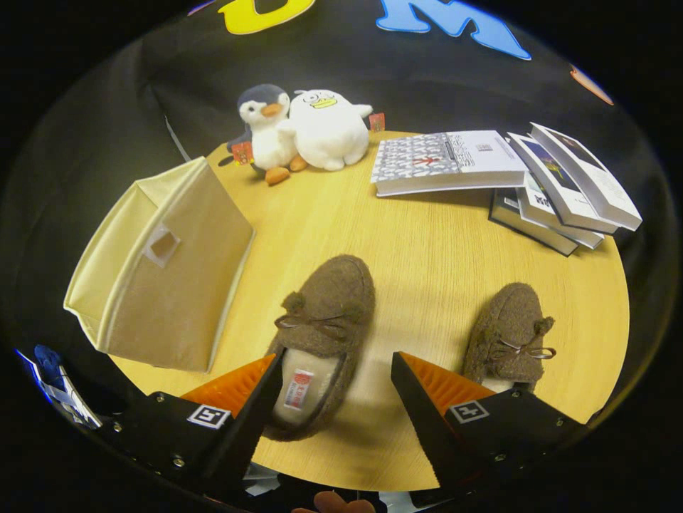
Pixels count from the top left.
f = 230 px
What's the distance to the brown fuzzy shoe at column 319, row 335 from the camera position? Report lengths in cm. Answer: 19.7 centimetres
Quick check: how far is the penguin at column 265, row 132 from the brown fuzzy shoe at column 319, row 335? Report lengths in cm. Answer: 40.2 centimetres
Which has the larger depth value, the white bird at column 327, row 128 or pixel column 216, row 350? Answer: the white bird at column 327, row 128
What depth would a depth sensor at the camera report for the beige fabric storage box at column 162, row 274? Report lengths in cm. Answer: 18.1 centimetres
